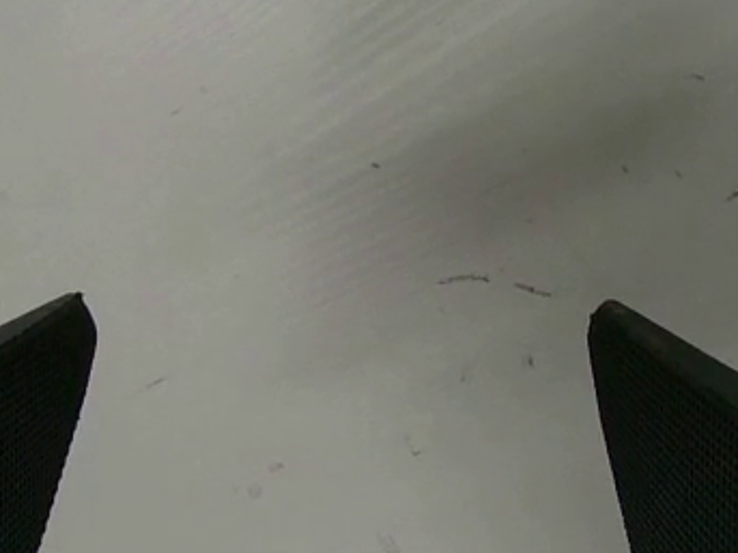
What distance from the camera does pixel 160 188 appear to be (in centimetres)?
25.8

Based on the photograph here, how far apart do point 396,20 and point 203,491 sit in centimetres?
18.9

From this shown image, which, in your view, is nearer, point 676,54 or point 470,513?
point 676,54

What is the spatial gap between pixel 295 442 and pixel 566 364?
0.098 meters

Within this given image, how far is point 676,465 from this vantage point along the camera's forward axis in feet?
0.360

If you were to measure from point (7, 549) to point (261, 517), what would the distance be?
8.25 inches

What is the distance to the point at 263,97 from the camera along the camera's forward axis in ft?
0.784

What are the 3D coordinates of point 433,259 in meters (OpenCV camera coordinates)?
(0.020, -0.005, 0.258)

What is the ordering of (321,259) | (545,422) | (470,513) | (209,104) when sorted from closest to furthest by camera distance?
1. (209,104)
2. (321,259)
3. (545,422)
4. (470,513)

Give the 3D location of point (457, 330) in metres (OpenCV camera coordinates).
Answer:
(0.028, 0.017, 0.270)

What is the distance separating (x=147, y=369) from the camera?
29.3 centimetres

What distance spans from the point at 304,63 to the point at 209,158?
4.2 cm

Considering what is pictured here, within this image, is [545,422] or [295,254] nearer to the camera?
[295,254]

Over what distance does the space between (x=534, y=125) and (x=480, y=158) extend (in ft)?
0.058

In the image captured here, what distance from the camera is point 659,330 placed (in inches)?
5.03

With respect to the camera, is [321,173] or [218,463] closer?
[321,173]

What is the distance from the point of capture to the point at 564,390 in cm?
27.6

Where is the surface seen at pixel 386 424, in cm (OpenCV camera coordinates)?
(0.6, 5.0, 29.2)

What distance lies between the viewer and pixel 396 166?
244mm

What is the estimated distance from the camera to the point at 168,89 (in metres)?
0.241

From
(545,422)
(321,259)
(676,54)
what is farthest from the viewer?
(545,422)

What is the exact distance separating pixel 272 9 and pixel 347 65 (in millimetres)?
25

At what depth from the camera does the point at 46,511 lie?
129 mm
